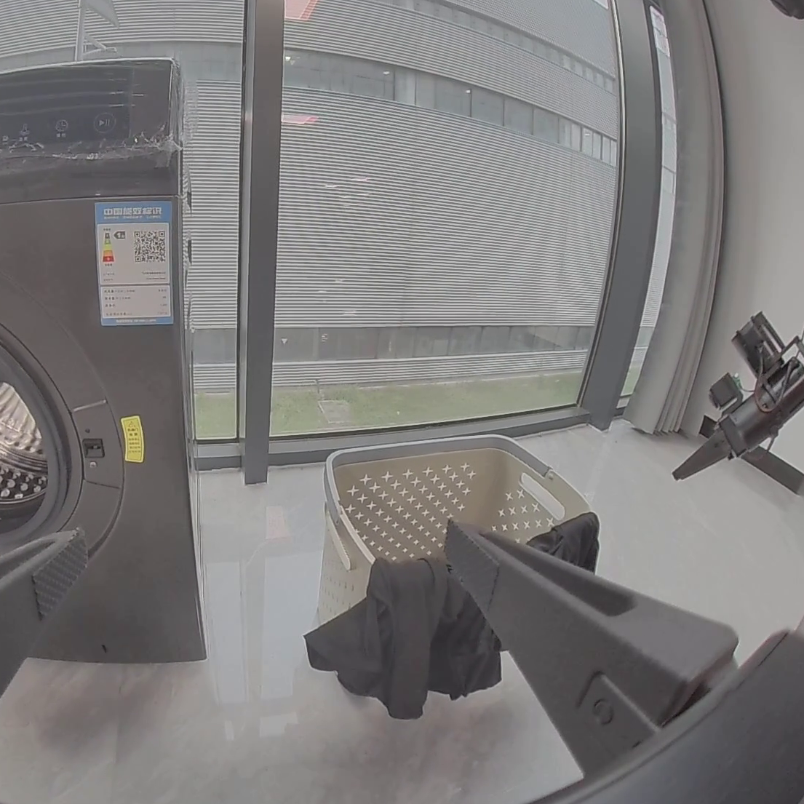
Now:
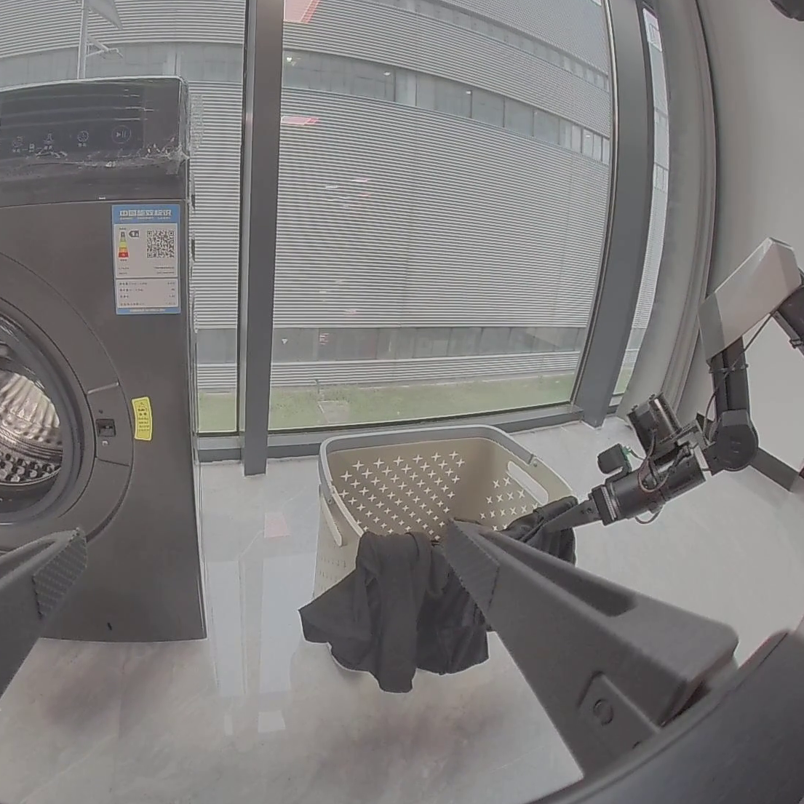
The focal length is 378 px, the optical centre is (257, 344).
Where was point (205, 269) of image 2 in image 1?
[203, 268]
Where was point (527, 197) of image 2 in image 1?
[532, 196]
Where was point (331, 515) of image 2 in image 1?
[338, 536]
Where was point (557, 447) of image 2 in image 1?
[565, 451]
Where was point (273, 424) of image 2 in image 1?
[275, 429]
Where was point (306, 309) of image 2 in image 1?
[306, 309]
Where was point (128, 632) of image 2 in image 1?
[124, 654]
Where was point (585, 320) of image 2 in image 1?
[588, 319]
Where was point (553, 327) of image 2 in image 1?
[553, 325]
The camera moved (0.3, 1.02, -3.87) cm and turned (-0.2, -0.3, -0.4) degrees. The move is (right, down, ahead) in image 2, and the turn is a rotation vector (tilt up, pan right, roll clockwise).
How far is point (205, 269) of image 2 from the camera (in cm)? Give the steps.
In image 1: (203, 268)
Lens distortion: small
Corrected for the turn = (203, 268) rotated by (0.2, 0.3, 0.4) degrees = (206, 266)
Disparity in y = 266 - 269 = -3 px, too small to triangulate
Depth ≈ 102.6 cm
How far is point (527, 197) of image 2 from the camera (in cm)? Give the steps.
In image 1: (532, 196)
Lens distortion: too large to triangulate
Depth ≈ 110.4 cm
